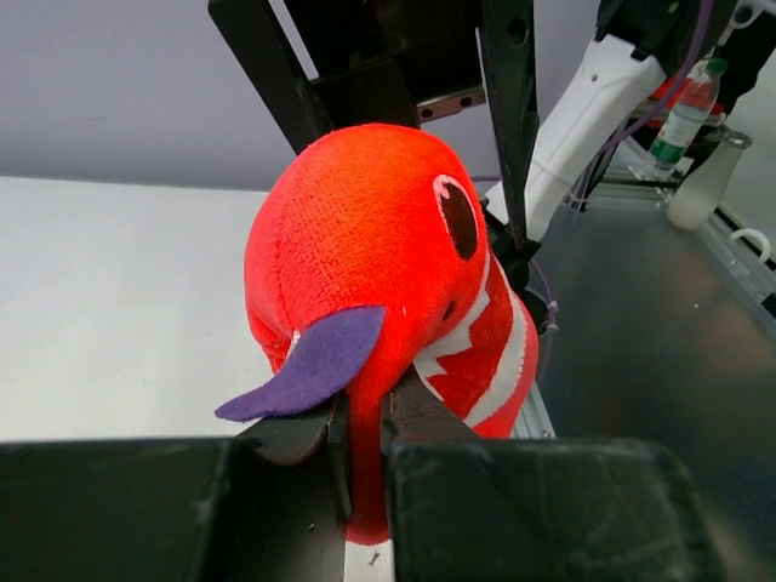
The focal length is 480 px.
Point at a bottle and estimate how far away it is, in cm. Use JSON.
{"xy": [696, 100], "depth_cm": 89.2}
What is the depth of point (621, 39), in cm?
41.8
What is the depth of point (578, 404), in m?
0.54
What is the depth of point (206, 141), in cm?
72.4
